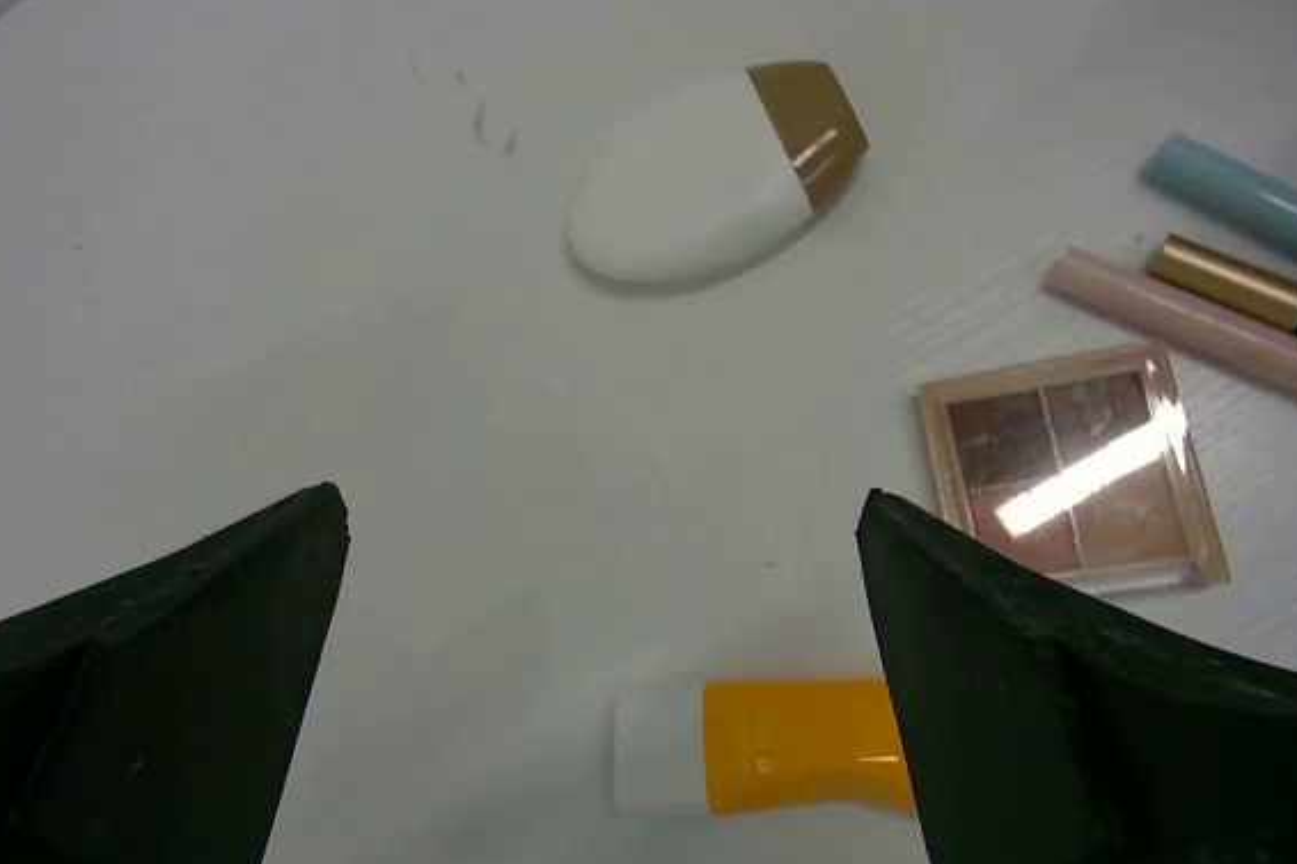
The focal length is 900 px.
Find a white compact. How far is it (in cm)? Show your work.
Pixel: (713, 179)
Edge pixels: (572, 251), (852, 110)
Size in the image = √((852 − 572)² + (251 − 110)²) = 313 px
True size ≈ 10.1 cm
Distance from the camera = focal length × true size ÷ size in the image = 900 × 10.1 ÷ 313 = 29.0 cm
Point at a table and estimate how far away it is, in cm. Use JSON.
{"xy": [244, 191], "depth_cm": 36.6}
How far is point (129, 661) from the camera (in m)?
0.088
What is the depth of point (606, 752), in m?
0.276
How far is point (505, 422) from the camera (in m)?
0.309
